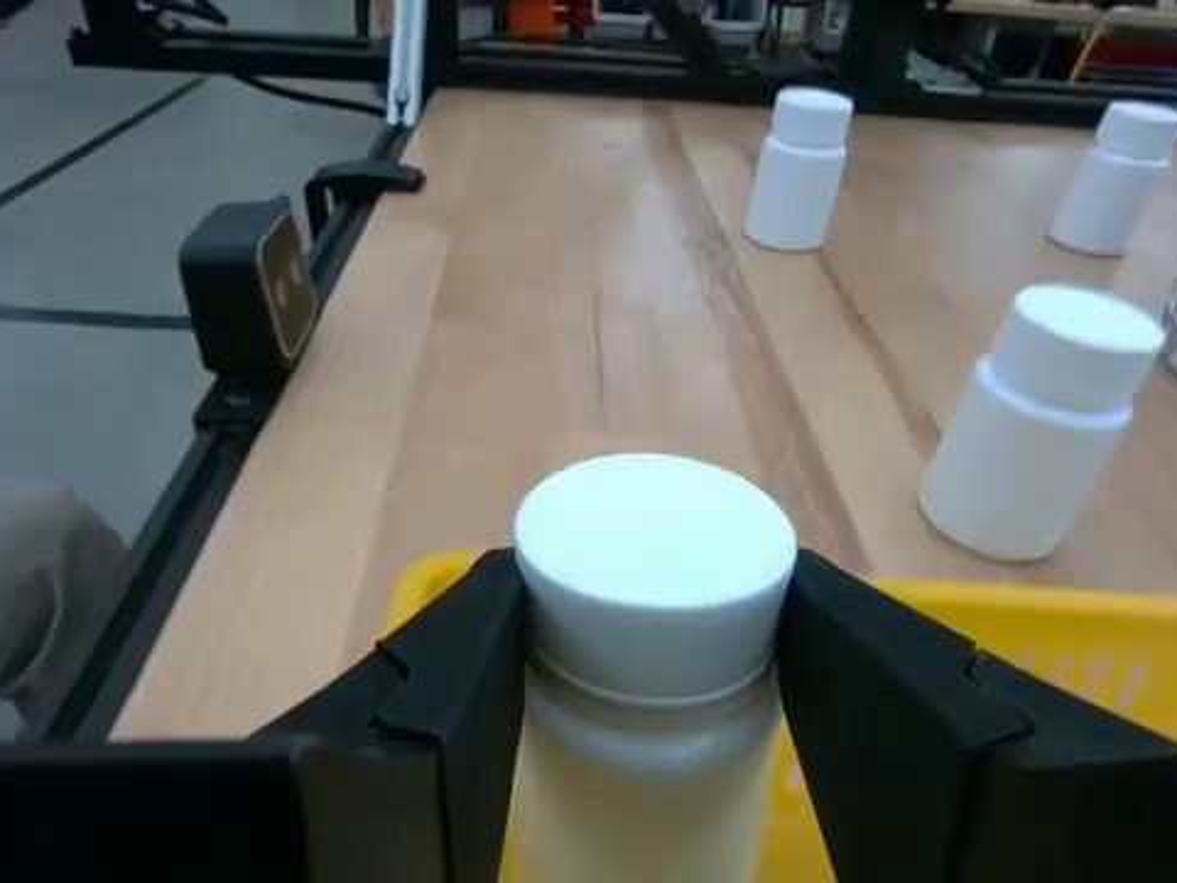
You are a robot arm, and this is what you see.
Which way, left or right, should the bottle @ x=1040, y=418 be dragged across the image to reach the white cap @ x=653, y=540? left
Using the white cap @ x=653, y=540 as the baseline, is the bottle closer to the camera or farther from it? farther
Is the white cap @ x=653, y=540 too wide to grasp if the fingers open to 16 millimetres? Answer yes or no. yes
